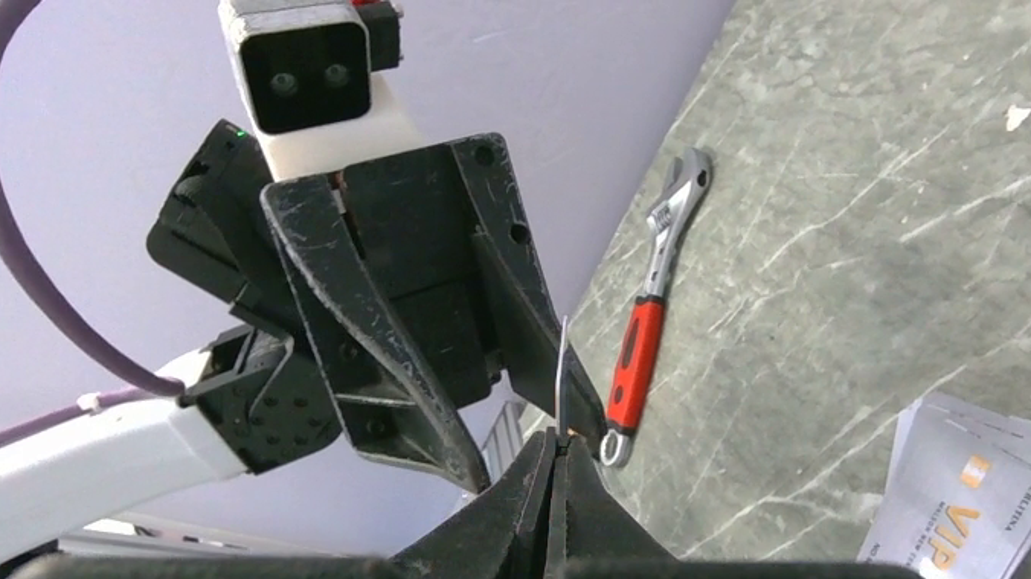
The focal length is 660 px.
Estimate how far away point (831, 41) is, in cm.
41.5
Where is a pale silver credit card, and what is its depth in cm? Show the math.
Pixel: (973, 486)
Endpoints: (890, 461), (1028, 550)
Apparent span = sqrt((1028 - 890)^2 + (550 - 461)^2) = 164 px
Actual span: about 6.2 cm
Depth = focal length * actual span / apparent span = 660 * 6.2 / 164 = 25.0 cm
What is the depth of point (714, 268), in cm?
46.7
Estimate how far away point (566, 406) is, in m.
0.207
